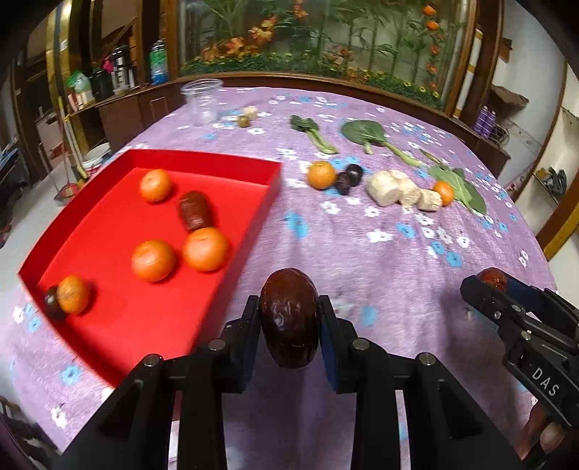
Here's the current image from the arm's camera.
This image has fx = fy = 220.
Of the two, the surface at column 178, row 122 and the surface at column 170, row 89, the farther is the surface at column 170, row 89.
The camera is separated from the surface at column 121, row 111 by 37.4 inches.
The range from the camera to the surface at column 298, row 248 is 7.4 inches.
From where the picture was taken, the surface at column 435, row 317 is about 6.0 inches away.
